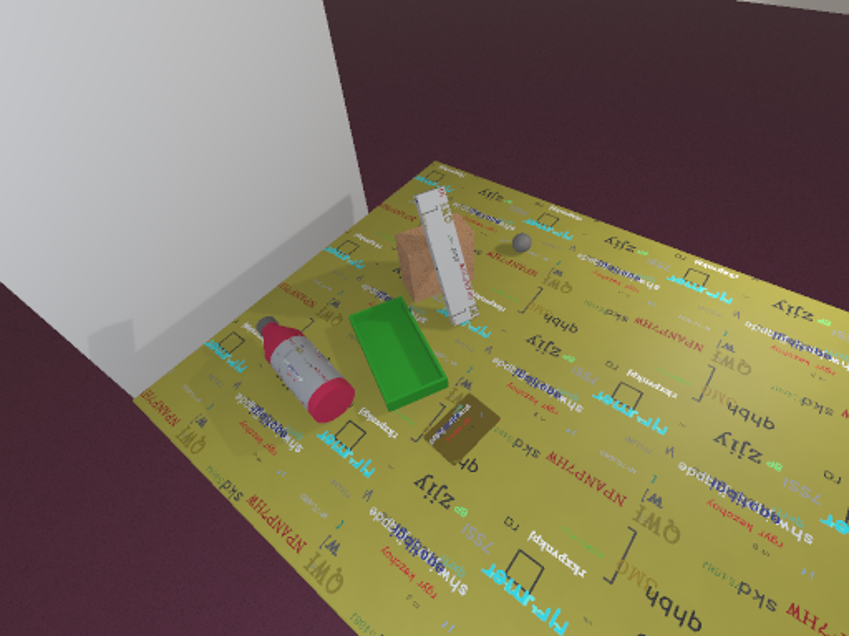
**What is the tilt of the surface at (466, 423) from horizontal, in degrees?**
0°

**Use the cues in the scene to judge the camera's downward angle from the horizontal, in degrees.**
50°

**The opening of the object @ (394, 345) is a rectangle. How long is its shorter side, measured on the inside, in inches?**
3.0 inches

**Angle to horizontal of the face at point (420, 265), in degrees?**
90°

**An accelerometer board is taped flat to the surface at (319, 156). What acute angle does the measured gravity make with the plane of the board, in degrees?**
0°

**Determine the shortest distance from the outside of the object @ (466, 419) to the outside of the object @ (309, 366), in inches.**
4.1 inches

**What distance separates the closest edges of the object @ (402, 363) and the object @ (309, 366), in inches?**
1.2 inches

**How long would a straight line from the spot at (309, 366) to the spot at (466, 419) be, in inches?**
8.2 inches

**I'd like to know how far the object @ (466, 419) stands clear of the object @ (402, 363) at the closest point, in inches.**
1.0 inches

